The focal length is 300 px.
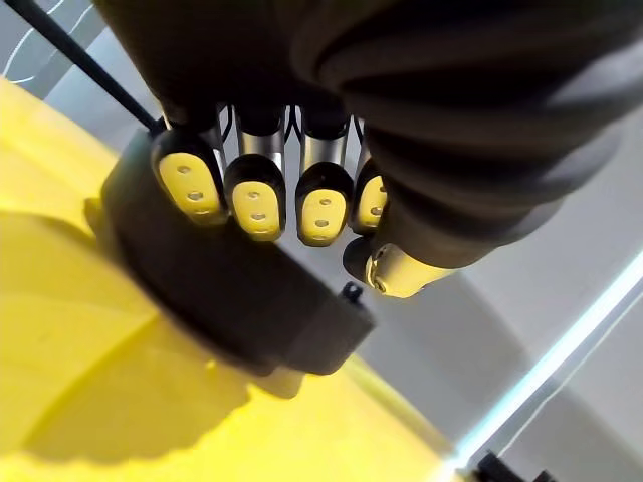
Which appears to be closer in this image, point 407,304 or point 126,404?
point 126,404

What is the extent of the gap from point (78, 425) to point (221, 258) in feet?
0.21

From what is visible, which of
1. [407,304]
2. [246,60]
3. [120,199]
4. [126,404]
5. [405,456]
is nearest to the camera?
[246,60]

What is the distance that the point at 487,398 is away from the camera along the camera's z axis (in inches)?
30.35

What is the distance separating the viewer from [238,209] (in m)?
0.09

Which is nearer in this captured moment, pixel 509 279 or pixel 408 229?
pixel 408 229

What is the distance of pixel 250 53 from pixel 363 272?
71mm

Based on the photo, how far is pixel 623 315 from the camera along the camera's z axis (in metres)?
0.81

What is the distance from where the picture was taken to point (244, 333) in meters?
0.14

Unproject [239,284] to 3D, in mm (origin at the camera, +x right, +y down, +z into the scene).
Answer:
(-37, 14, 133)

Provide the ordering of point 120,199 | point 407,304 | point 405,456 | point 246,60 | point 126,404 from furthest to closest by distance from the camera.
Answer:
1. point 407,304
2. point 405,456
3. point 120,199
4. point 126,404
5. point 246,60

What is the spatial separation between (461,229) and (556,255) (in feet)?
3.12

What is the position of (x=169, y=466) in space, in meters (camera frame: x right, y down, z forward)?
(-0.042, 0.058, 0.083)

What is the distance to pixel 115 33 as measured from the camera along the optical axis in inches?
2.38

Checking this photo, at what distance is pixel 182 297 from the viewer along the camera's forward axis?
139 millimetres

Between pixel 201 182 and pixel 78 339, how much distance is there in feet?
0.19

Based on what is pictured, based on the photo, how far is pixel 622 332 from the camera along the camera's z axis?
0.82 meters

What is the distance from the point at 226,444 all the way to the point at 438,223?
0.11 metres

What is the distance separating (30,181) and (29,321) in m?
0.07

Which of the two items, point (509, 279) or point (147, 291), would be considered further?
point (509, 279)

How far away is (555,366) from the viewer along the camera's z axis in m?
0.80

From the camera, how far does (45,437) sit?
0.07 meters

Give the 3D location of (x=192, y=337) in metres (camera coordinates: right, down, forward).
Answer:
(-0.059, 0.038, 0.135)
